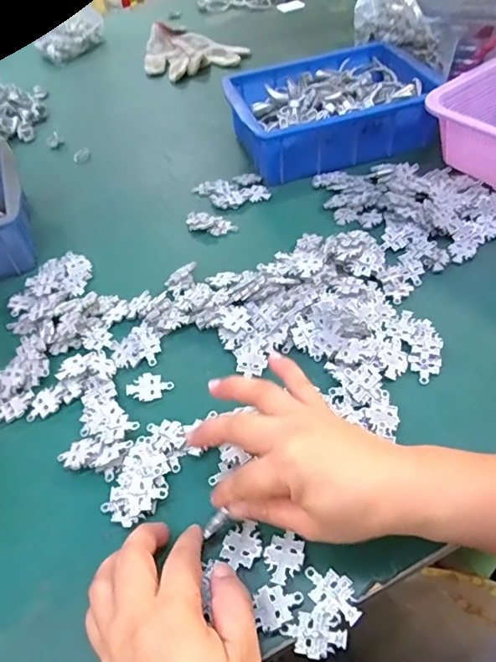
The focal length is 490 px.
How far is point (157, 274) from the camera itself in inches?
19.78

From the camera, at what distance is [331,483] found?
0.265 meters

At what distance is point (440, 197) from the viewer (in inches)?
20.30

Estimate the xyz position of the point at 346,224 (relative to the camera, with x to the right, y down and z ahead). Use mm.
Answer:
(107, -116, 526)

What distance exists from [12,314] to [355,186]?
39.4 cm

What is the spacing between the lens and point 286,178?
0.580m

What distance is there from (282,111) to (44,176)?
0.326 metres

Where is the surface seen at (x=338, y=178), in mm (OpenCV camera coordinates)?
(107, -179, 572)

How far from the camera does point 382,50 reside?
650 millimetres

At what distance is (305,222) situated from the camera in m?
0.540

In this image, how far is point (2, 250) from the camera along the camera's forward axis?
19.47 inches

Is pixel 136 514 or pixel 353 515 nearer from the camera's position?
pixel 353 515

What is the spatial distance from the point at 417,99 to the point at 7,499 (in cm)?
56.6

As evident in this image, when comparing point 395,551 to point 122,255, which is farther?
point 122,255

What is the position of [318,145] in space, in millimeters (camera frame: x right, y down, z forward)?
(82, -216, 566)

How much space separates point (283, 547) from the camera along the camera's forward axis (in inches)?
12.32

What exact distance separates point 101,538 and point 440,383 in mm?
278

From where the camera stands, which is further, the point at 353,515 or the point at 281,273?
the point at 281,273

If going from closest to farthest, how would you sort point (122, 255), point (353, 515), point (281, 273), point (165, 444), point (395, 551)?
point (353, 515)
point (395, 551)
point (165, 444)
point (281, 273)
point (122, 255)

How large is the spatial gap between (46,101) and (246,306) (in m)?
0.597

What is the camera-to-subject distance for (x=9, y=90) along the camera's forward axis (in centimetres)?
76.2

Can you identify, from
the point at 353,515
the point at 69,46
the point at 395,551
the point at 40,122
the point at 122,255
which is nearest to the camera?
the point at 353,515

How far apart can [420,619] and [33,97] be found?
90.8 cm
